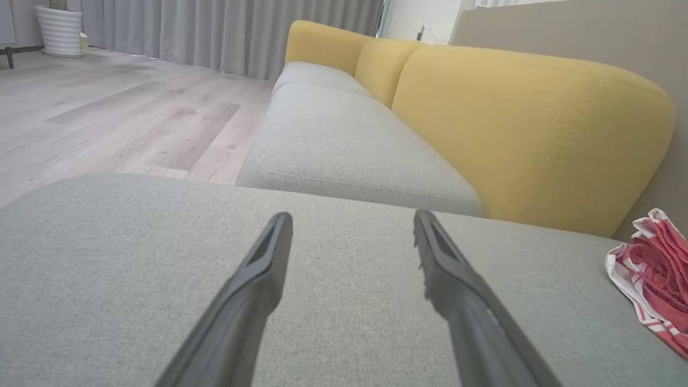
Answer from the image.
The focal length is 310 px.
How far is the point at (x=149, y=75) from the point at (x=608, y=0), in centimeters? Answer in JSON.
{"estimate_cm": 299.6}

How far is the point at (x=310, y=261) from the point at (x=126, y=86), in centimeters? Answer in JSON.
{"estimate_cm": 245.9}

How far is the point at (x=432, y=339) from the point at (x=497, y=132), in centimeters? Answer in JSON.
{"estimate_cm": 67.4}

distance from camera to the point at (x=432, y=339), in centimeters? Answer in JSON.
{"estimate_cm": 25.8}

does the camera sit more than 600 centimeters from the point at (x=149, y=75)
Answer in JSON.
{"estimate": false}

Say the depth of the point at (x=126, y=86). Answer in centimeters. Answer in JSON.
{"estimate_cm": 212.0}

